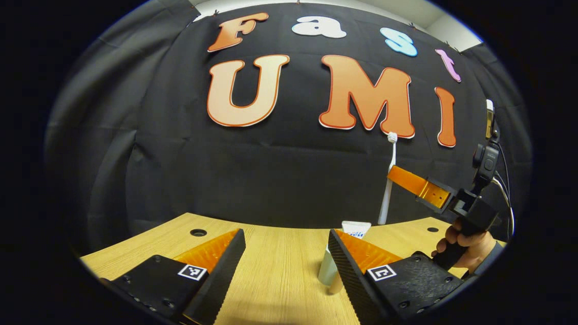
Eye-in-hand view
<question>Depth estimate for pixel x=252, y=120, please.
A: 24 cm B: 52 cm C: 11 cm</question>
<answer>B</answer>
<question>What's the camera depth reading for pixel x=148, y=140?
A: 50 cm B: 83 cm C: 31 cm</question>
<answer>A</answer>
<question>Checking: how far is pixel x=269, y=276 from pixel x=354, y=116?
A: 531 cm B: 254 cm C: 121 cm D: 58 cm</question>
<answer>D</answer>
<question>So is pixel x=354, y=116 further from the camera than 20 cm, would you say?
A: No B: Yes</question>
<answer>B</answer>
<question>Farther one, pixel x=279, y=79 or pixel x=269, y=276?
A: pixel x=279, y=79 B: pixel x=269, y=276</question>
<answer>A</answer>
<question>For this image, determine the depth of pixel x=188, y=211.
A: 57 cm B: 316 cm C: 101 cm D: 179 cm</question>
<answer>A</answer>
